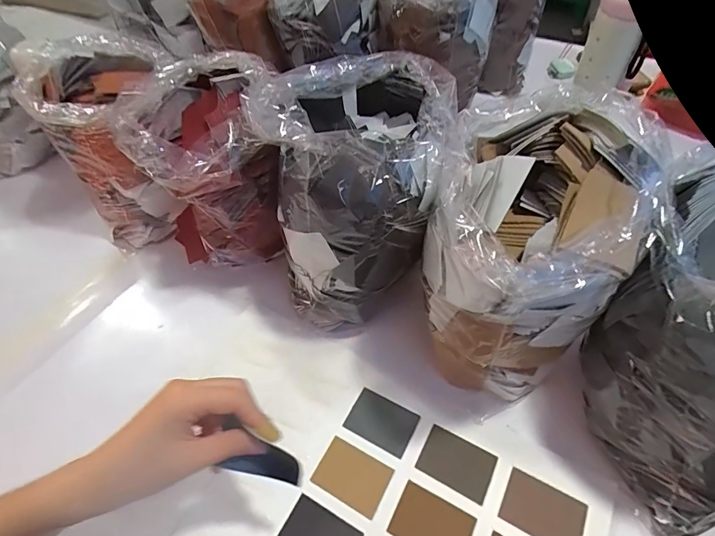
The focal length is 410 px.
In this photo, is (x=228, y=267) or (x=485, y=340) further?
(x=228, y=267)

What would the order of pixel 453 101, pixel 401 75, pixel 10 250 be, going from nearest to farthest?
pixel 453 101
pixel 401 75
pixel 10 250

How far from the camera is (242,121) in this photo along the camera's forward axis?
16.24 inches

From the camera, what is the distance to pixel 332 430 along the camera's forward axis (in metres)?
0.43

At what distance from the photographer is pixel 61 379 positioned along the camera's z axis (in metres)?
0.49

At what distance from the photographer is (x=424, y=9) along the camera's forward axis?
0.63m

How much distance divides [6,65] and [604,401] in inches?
37.31

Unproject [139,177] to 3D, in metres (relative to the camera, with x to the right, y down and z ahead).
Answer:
(-0.292, -0.121, 0.553)

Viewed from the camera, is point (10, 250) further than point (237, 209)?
Yes

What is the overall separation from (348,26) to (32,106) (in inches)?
19.18

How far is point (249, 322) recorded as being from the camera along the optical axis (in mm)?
518

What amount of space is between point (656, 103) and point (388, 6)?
19.94 inches

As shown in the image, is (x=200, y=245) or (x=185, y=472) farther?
(x=200, y=245)

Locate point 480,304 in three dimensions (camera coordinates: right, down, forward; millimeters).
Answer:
(97, 29, 326)

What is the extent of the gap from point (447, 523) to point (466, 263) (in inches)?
9.59

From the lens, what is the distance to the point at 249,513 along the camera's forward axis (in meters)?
0.38

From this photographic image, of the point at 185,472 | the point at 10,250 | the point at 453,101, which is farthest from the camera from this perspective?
the point at 10,250

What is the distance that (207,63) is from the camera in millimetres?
504

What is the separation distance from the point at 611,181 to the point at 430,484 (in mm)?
310

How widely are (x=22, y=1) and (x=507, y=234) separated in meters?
1.94

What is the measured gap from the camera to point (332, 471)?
40.5 centimetres

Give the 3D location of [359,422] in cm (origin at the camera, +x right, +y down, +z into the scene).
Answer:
(0.2, 16.2, 43.2)

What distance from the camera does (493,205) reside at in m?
0.35
